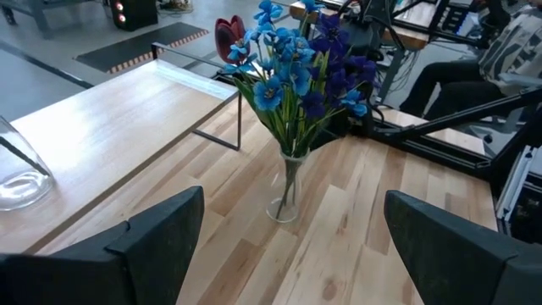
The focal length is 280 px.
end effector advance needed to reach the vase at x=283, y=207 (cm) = 33.3
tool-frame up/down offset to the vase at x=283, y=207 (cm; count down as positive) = +20.0
